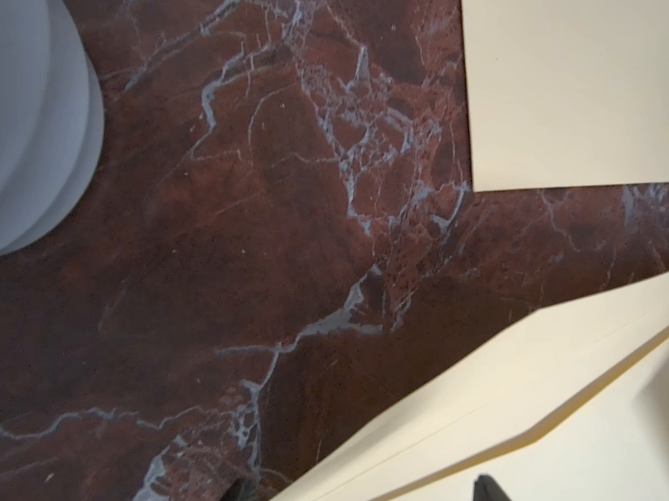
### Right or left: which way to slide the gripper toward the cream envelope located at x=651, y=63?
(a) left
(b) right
(b) right

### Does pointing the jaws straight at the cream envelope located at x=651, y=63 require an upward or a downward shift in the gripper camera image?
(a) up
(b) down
(a) up

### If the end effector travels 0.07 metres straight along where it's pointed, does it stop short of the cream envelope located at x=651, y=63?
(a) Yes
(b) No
(a) Yes

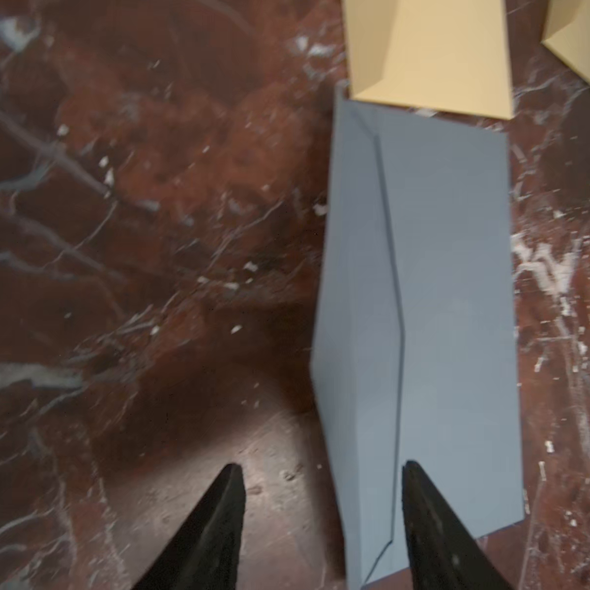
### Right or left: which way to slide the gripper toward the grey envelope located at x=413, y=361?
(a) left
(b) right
(b) right

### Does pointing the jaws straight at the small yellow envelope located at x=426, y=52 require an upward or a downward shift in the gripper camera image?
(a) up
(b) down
(a) up

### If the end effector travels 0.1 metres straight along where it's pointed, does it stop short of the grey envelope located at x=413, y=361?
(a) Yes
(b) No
(b) No

